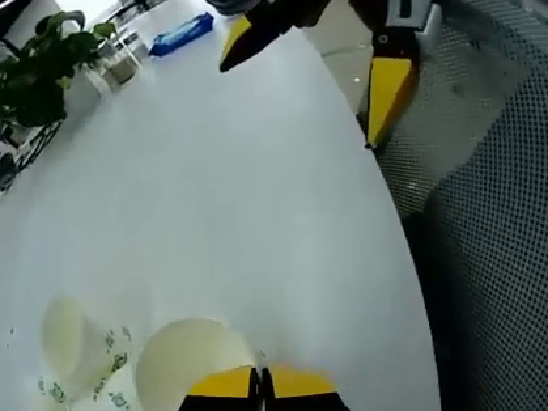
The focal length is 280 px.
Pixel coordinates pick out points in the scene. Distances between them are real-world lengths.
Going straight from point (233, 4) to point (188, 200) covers 54 centimetres.
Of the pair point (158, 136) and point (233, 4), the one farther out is point (233, 4).
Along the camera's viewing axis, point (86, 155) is 44 centimetres out.
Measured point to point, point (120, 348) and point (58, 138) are 72 centimetres apart.
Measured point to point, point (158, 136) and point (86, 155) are 21 centimetres apart.
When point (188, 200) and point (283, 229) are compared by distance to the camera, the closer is point (283, 229).
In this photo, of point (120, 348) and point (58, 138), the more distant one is point (58, 138).
